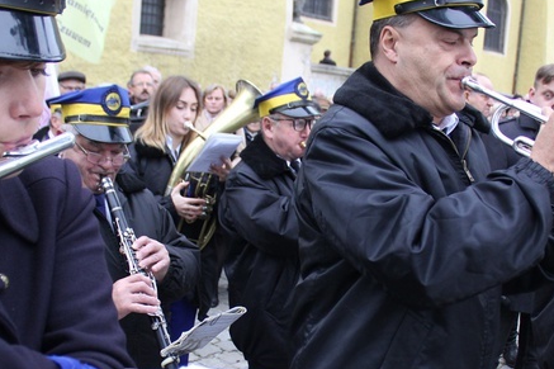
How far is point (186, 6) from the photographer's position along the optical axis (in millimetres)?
14273

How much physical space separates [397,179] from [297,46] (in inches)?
557

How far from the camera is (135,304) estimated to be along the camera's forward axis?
2.86 m

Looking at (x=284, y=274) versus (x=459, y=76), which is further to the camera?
(x=284, y=274)

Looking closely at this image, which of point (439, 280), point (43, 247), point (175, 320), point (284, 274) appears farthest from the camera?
point (175, 320)

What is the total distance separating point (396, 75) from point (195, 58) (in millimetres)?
12484

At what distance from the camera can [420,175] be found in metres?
2.38

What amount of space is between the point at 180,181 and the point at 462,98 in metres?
3.14

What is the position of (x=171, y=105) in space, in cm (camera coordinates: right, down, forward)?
(-84, -63, 588)

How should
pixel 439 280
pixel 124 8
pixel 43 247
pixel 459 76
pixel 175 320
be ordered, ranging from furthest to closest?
pixel 124 8 → pixel 175 320 → pixel 459 76 → pixel 439 280 → pixel 43 247

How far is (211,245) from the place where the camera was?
5.40 metres

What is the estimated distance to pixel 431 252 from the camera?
2.05 meters

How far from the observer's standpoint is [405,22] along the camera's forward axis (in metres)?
2.53

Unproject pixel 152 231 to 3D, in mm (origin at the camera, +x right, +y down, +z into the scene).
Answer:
(-652, 247, 3849)

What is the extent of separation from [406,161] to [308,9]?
1854cm

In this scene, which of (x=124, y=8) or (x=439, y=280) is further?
(x=124, y=8)

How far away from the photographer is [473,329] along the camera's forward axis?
2.33m

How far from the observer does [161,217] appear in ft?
13.1

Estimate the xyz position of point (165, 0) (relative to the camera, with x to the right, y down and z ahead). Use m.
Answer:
(-2.21, -3.64, 14.56)

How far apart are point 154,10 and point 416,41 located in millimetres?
12734

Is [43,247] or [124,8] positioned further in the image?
[124,8]

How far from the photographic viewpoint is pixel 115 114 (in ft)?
12.4

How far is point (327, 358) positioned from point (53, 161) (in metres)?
1.10
